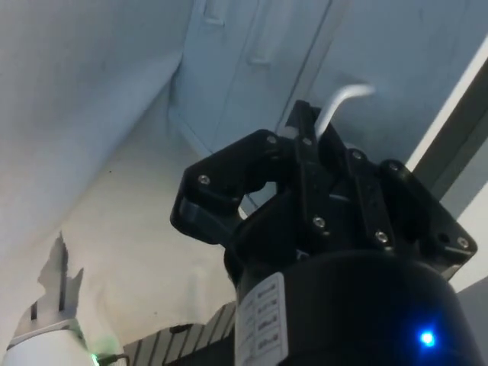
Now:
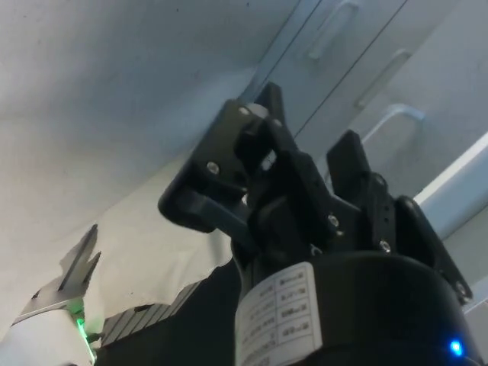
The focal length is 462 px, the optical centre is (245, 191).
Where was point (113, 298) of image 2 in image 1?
[134, 318]
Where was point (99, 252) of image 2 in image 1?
[82, 269]
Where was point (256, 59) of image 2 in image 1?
[176, 40]
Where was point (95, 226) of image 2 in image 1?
[61, 239]
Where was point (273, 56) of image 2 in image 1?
[193, 34]
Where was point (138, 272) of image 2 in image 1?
[150, 290]
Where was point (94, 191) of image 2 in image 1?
[38, 203]
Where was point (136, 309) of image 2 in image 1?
[171, 330]
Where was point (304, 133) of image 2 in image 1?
[228, 108]
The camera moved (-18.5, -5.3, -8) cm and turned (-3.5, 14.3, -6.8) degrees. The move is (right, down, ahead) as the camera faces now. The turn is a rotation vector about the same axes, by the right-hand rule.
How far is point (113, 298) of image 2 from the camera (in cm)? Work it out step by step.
In image 1: (134, 318)
Lens distortion: small
Corrected for the turn = (134, 318) rotated by (3.5, -14.3, 6.8) degrees = (-10, 277)
Parallax in x = -10 - 113 = -123 px
Pixels from centre = -10 - 245 = -255 px
Depth = (focal length * move right - pixels from centre * move ahead) / parallax = (462 * (-18.5) - (-255) * (-8)) / (-123) = (-8547 - 2040) / (-123) = -10587 / (-123) = 86.1 cm
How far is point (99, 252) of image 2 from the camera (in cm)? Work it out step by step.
In image 1: (82, 269)
Lens distortion: small
Corrected for the turn = (82, 269) rotated by (3.5, -14.3, 6.8) degrees = (-69, 219)
Parallax in x = -69 - 99 = -168 px
Pixels from centre = -69 - 245 = -314 px
Depth = (focal length * move right - pixels from centre * move ahead) / parallax = (462 * (-18.5) - (-314) * (-8)) / (-168) = (-8547 - 2512) / (-168) = -11059 / (-168) = 65.8 cm
